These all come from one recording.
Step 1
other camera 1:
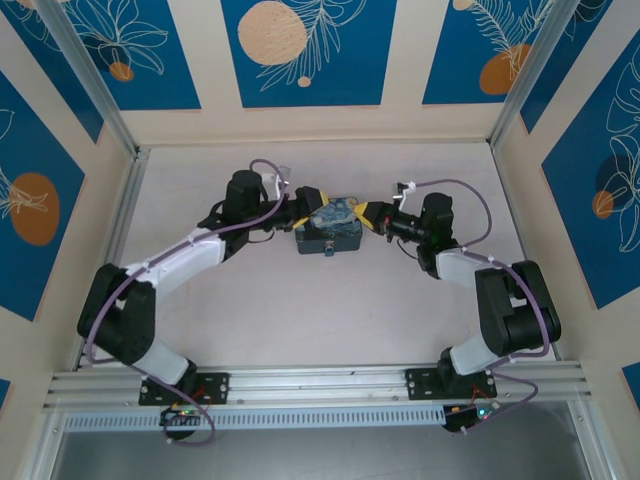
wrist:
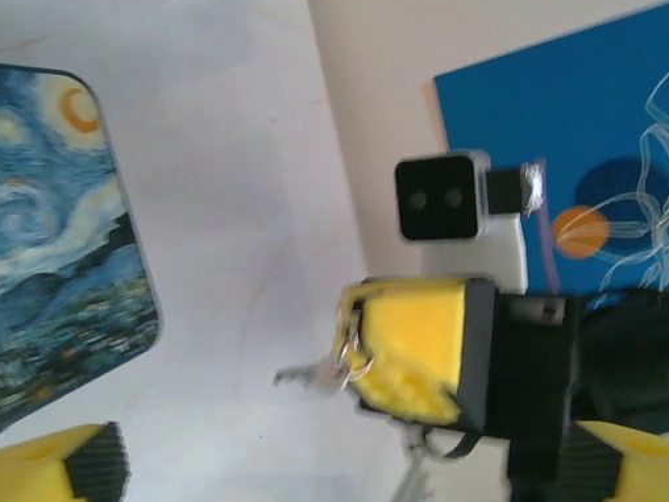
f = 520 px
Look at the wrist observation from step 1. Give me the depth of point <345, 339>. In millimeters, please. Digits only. 172
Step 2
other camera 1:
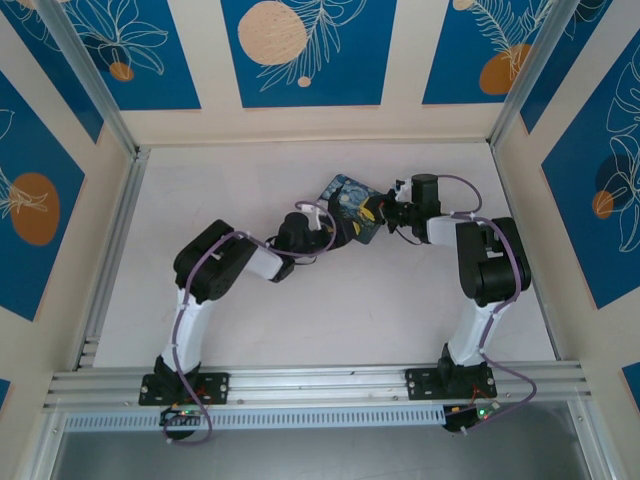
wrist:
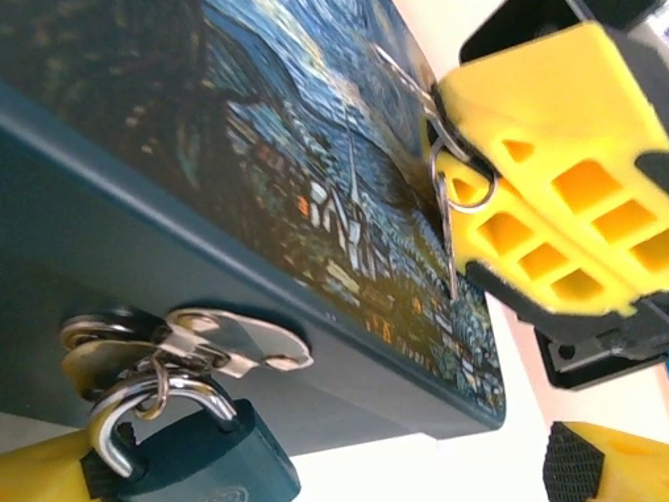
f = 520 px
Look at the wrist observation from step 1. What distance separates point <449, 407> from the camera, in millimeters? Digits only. 183
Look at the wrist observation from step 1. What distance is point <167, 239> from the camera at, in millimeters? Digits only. 366
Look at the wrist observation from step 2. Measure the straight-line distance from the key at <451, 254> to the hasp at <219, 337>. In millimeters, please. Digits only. 62
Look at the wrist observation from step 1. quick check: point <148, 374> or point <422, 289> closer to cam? point <422, 289>
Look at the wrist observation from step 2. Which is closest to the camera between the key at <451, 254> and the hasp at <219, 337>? hasp
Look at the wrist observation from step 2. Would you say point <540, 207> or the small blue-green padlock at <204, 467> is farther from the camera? point <540, 207>
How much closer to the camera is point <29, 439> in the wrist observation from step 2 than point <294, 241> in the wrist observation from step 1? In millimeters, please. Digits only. 428
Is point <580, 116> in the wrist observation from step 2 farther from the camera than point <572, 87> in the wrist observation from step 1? no
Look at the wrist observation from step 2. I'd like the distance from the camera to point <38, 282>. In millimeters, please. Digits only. 61
